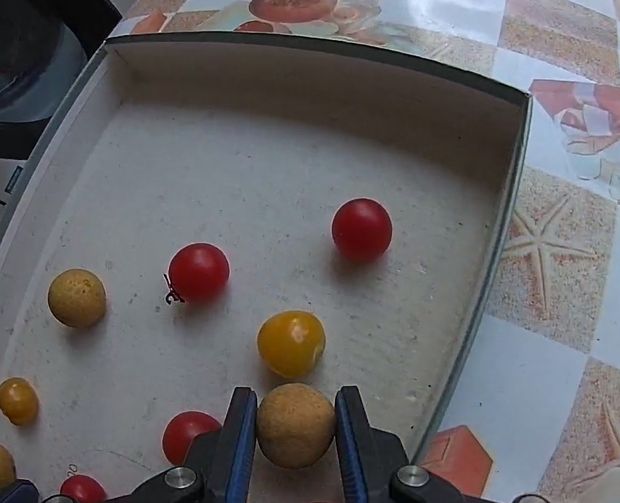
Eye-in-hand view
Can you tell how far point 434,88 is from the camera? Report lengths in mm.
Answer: Approximately 136 mm
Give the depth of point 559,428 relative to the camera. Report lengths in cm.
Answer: Approximately 11.2 cm
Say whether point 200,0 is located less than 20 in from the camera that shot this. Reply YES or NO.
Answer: YES
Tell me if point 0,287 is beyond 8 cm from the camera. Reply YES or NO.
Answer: YES
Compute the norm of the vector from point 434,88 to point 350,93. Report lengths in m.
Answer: Approximately 0.037 m
